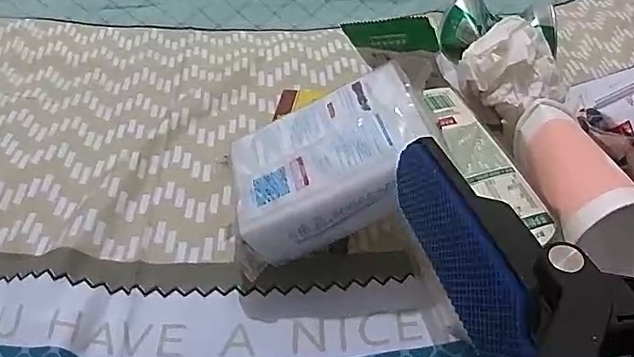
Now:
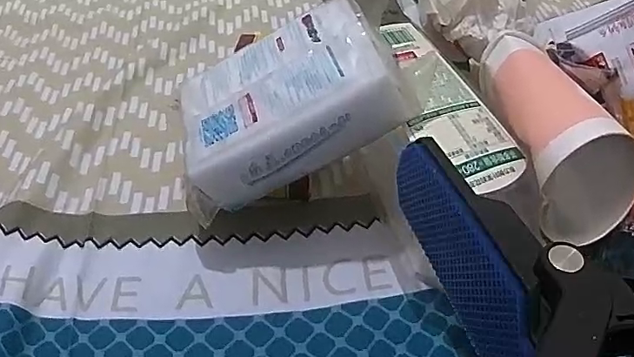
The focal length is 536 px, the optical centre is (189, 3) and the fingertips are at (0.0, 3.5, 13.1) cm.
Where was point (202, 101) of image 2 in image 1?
[253, 161]
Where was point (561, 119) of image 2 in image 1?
[589, 187]
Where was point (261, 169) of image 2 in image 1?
[309, 229]
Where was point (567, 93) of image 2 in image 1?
[596, 163]
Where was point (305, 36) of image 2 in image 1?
[356, 103]
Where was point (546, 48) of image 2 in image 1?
[577, 115]
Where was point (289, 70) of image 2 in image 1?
[339, 137]
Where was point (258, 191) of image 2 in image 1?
[305, 249]
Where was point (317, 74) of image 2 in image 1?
[366, 142]
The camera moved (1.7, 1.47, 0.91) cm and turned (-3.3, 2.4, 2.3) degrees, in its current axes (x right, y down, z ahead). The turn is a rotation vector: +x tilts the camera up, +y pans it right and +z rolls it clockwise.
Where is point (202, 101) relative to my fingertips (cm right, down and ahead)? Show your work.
Same point in image 1: (253, 161)
Lens distortion: too large to triangulate
Estimated depth ≈ 24.0 cm
Right of the camera = (x - centre x) × depth / focal length = (202 - 189) × 24.0 / 536 = 0.6 cm
Down from the camera = (y - centre y) × depth / focal length = (101 - 3) × 24.0 / 536 = 4.4 cm
Offset = (right, down, depth) - fingertips = (0.6, 4.4, 24.0) - (0.0, 3.5, 13.1) = (0.6, 0.9, 10.9) cm
Between the fingers? no
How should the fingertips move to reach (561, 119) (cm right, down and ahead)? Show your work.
Same point in image 1: (589, 187)
Lens distortion: too large to triangulate
Estimated depth ≈ 16.3 cm
Right of the camera ≈ 14.1 cm
Down from the camera ≈ 4.3 cm
Offset = (right, down, depth) - fingertips = (14.1, 4.3, 16.3) - (0.0, 3.5, 13.1) = (14.1, 0.8, 3.2) cm
Between the fingers? no
